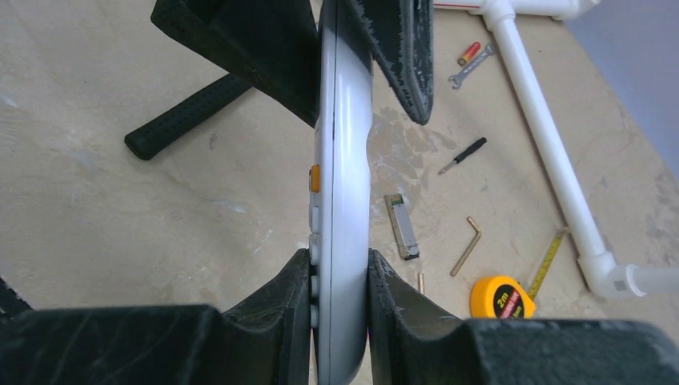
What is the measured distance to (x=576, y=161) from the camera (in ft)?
1.493

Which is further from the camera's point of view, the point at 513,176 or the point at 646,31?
the point at 646,31

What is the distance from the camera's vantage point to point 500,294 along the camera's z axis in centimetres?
31.2

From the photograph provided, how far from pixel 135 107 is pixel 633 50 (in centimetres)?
67.8

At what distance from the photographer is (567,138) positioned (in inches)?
18.12

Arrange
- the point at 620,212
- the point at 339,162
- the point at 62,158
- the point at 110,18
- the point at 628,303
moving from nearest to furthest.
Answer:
the point at 339,162 → the point at 62,158 → the point at 110,18 → the point at 628,303 → the point at 620,212

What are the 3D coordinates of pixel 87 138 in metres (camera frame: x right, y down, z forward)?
(-0.165, -0.038, 0.219)

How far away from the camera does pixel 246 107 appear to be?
0.890 ft

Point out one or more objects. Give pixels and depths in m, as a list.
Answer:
- black screwdriver [462,156]: 0.360 m
- hex key [468,249]: 0.332 m
- black handle [188,116]: 0.235 m
- little spanner [470,68]: 0.402 m
- silver module [400,224]: 0.297 m
- white remote control [344,160]: 0.113 m

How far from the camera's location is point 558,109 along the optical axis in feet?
1.536

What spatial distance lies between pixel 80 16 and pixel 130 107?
72mm

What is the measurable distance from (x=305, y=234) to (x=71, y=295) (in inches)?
5.79

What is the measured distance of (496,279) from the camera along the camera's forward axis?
317 mm

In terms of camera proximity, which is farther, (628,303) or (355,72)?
(628,303)

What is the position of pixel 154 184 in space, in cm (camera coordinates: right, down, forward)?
(-12.7, -0.8, 23.0)

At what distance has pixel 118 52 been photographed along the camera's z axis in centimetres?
24.0

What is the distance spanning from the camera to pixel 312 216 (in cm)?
11.7

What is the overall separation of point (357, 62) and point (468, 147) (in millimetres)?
285
